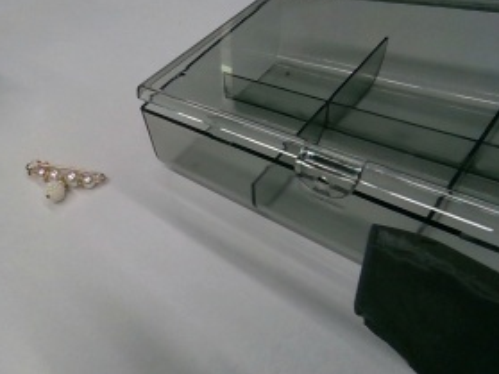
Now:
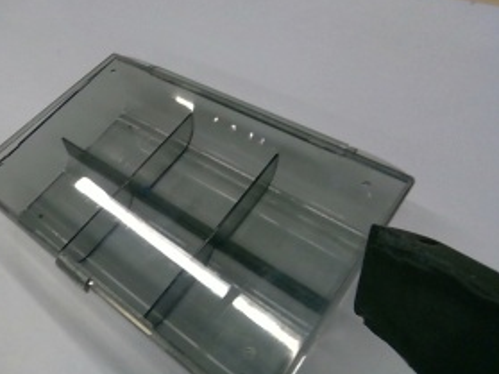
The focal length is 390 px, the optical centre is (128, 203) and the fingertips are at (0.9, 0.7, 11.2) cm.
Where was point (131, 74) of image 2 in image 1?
[307, 0]
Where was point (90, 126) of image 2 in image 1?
[250, 66]
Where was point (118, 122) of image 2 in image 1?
[275, 69]
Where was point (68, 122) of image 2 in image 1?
[236, 51]
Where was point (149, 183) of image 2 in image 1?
[335, 119]
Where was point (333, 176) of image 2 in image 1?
out of view
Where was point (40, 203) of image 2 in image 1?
[192, 152]
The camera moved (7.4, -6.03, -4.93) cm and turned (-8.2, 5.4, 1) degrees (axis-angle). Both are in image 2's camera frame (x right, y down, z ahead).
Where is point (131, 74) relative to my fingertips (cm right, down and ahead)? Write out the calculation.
In image 1: (307, 0)
Lens distortion: small
Without the rotation = (307, 0) rotated by (8.2, -5.4, -1) degrees = (274, -70)
Parallax in y = -70 − 74 = -144 px
Pixels from centre = -70 − 203 = -273 px
Depth = (focal length × move down − pixels from centre × move ahead) / parallax = (390 × (-6.03) − (-273) × (-4.93)) / (-144) = (-2351.7 − 1345.89) / (-144) = -3697.59 / (-144) = 25.7 cm
Right of the camera = (x − centre x) × depth / focal length = (131 − 128) × 25.7 / 390 = 0.2 cm
Down from the camera = (y − centre y) × depth / focal length = (74 − 203) × 25.7 / 390 = -8.5 cm
From the fingertips = (right, down, depth) − fingertips = (0.2, -8.5, 25.7) − (0.9, 0.7, 11.2) = (-0.7, -9.2, 14.5) cm
Between the fingers? no
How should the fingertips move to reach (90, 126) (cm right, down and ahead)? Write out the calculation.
In image 1: (250, 66)
Lens distortion: small
Without the rotation = (250, 66) rotated by (8.2, -5.4, -1) degrees = (214, 2)
Parallax in x = 214 − 90 = 124 px
Pixels from centre = 214 − 128 = 86 px
Depth = (focal length × move right − pixels from centre × move ahead) / parallax = (390 × 7.4 − 86 × (-4.93)) / 124 = (2886 − (-423.98)) / 124 = 3309.98 / 124 = 26.7 cm
Right of the camera = (x − centre x) × depth / focal length = (90 − 128) × 26.7 / 390 = -2.6 cm
Down from the camera = (y − centre y) × depth / focal length = (126 − 203) × 26.7 / 390 = -5.3 cm
From the fingertips = (right, down, depth) − fingertips = (-2.6, -5.3, 26.7) − (0.9, 0.7, 11.2) = (-3.5, -6.0, 15.5) cm
Between the fingers? no
